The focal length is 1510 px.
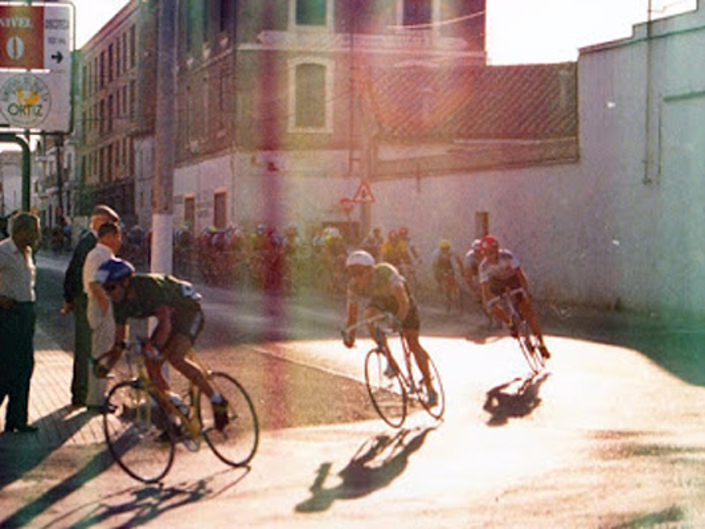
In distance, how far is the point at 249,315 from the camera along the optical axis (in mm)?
27340

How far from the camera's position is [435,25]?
53538mm

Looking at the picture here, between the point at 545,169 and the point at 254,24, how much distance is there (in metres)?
21.1

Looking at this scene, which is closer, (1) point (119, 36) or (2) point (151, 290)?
(2) point (151, 290)

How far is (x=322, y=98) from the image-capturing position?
52.1m

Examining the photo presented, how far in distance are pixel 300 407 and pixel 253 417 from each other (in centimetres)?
327

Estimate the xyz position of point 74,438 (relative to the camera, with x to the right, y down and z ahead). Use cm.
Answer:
(-216, 135, 1172)

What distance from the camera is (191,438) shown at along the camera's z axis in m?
10.2

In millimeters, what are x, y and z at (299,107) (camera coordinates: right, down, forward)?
(-1823, -5401, 51934)

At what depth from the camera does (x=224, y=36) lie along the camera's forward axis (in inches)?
2121

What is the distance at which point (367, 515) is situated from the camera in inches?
339

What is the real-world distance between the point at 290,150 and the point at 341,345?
1247 inches

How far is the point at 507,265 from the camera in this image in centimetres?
1718

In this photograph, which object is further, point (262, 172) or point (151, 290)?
point (262, 172)

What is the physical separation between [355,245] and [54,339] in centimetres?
2057

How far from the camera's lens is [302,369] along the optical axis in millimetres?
17311

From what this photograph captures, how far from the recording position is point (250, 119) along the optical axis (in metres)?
52.1

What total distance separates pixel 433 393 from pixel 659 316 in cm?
1584

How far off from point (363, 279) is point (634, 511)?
4.38 m

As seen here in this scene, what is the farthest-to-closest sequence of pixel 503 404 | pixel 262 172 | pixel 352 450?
pixel 262 172 → pixel 503 404 → pixel 352 450

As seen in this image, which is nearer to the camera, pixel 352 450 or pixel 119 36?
pixel 352 450

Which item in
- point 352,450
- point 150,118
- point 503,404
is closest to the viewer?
point 352,450

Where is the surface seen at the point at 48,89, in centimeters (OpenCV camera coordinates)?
(-301, -173, 1492)
